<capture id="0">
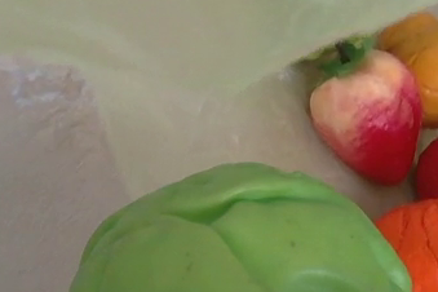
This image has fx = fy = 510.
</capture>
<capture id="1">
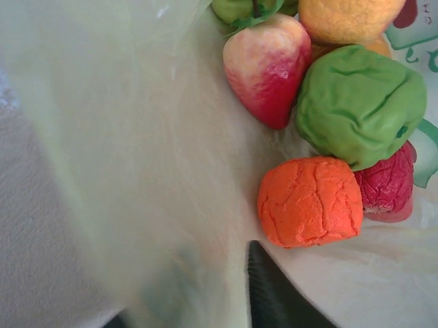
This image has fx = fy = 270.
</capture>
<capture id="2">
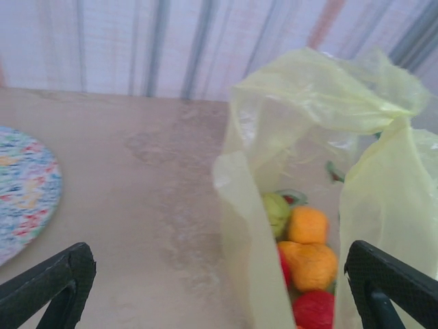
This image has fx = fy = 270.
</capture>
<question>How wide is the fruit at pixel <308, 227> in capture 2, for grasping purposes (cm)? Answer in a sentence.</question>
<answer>I'd estimate 5.5cm.</answer>
